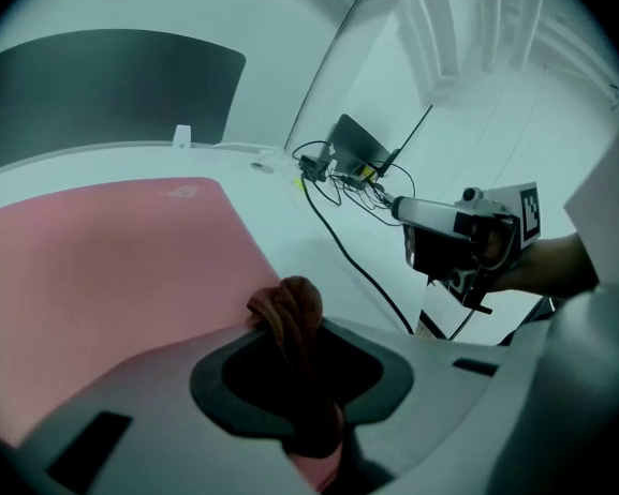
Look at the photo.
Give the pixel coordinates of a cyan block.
I'd need a view that shows the cyan block, and this one doesn't.
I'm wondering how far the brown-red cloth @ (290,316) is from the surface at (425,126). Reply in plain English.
About 70.5 inches, straight-line.
